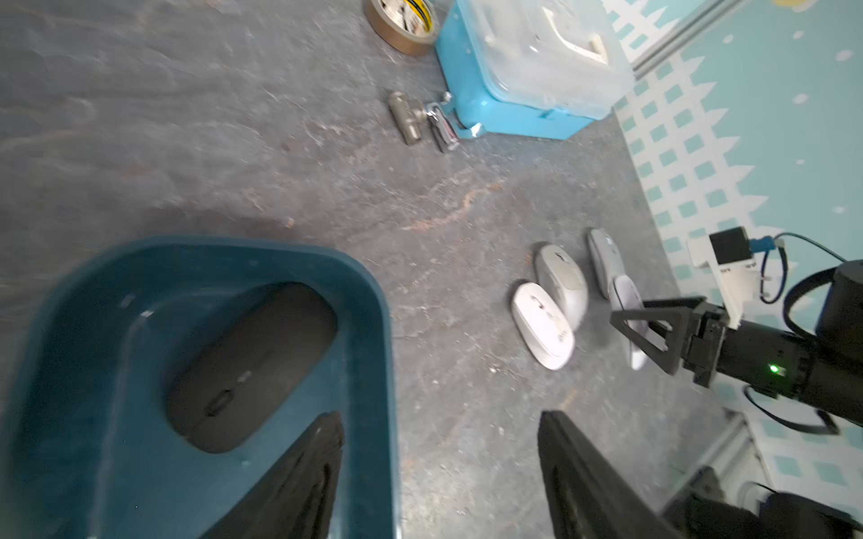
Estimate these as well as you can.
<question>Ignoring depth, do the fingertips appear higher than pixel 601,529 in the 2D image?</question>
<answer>Yes</answer>
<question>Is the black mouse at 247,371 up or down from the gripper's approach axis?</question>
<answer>Down</answer>
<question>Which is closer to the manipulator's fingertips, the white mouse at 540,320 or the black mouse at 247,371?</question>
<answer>The black mouse</answer>
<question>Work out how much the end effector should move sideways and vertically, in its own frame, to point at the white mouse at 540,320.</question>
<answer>4.7 inches to the right, 4.9 inches down</answer>
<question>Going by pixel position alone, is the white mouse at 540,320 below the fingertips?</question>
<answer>No</answer>
